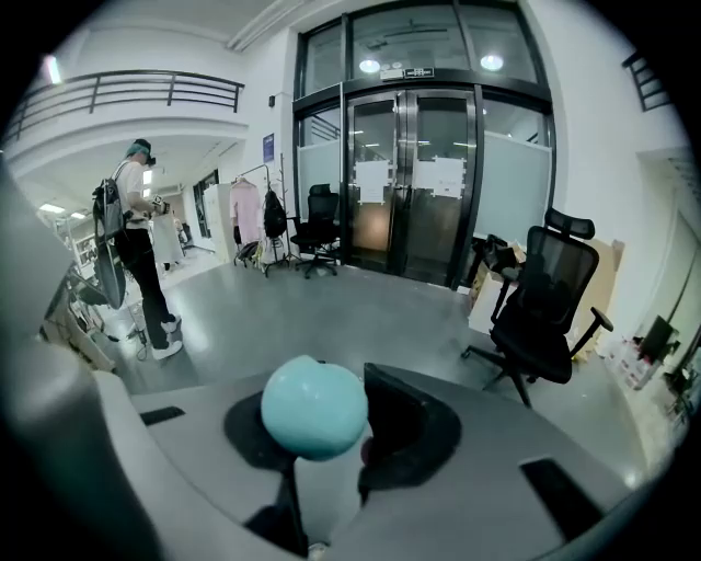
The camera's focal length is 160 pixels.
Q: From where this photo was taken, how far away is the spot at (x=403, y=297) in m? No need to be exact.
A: 1.8m
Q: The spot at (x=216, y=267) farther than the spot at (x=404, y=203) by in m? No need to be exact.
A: 0.7m
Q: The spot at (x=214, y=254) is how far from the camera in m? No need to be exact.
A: 3.3m
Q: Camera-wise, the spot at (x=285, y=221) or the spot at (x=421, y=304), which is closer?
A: The spot at (x=421, y=304)
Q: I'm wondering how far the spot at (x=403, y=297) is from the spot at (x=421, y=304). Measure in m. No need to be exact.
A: 0.2m
